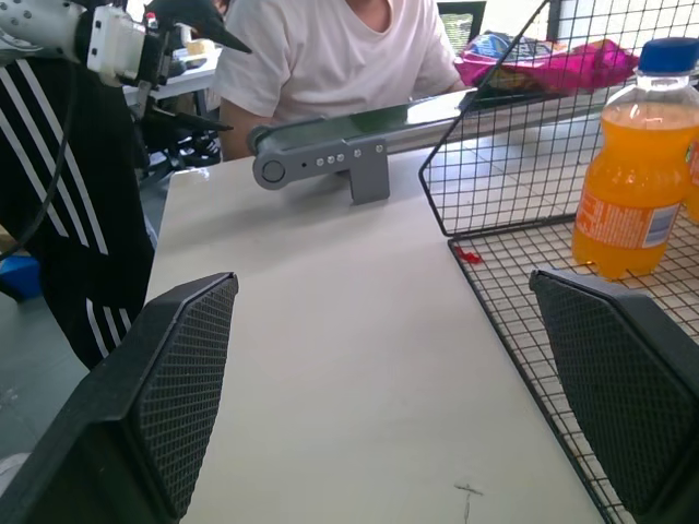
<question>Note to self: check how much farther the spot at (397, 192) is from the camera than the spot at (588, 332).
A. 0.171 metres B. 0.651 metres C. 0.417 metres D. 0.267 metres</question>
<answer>C. 0.417 metres</answer>
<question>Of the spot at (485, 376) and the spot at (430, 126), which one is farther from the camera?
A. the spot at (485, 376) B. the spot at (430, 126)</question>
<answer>B. the spot at (430, 126)</answer>
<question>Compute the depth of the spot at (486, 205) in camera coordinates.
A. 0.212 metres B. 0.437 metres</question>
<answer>B. 0.437 metres</answer>
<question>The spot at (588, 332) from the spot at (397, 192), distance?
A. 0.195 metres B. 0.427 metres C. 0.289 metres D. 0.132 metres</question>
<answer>B. 0.427 metres</answer>
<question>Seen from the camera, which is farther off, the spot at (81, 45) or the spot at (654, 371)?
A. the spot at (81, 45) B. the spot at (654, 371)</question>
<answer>A. the spot at (81, 45)</answer>
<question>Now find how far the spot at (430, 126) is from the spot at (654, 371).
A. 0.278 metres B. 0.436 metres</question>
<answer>B. 0.436 metres</answer>
